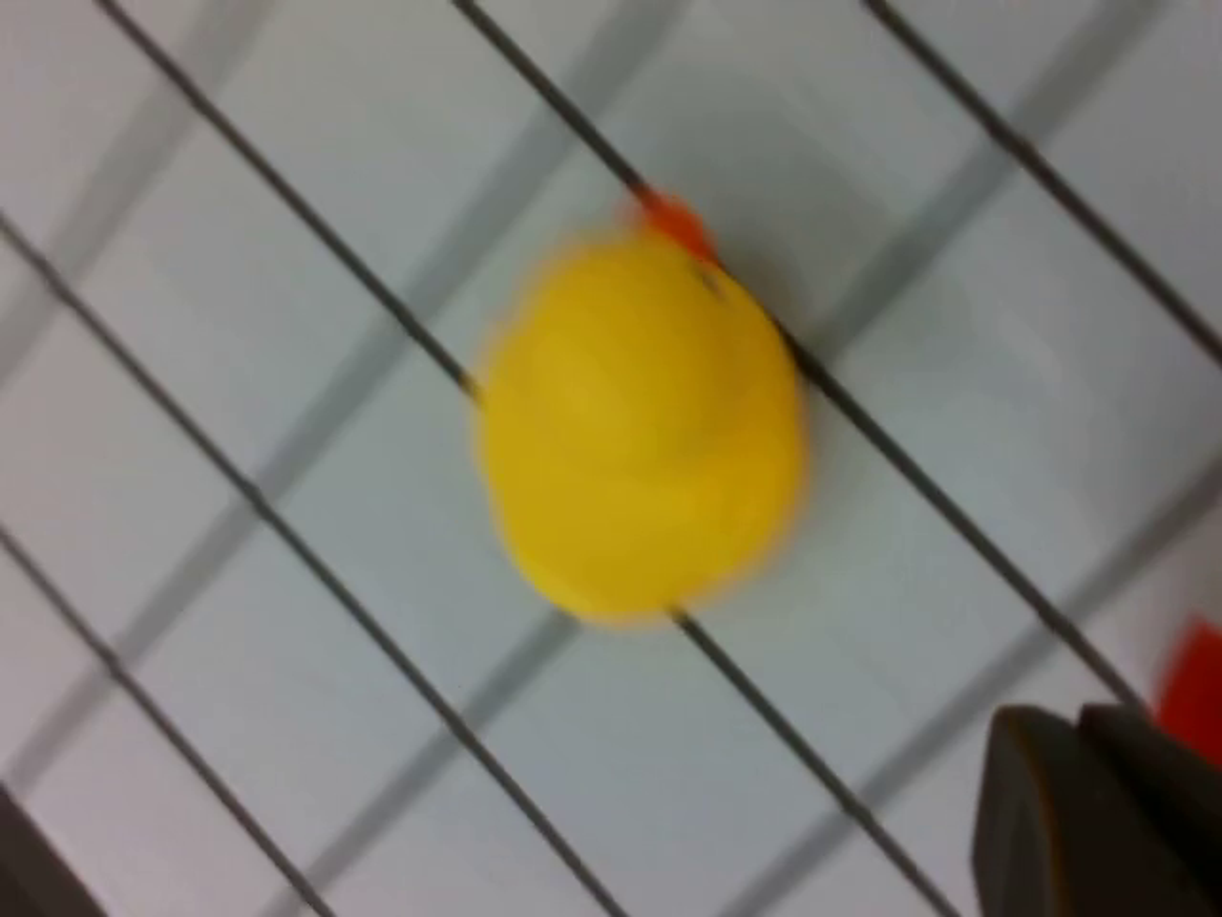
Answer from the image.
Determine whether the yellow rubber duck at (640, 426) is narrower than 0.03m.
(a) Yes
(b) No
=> b
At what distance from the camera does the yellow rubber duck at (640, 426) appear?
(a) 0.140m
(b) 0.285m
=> a
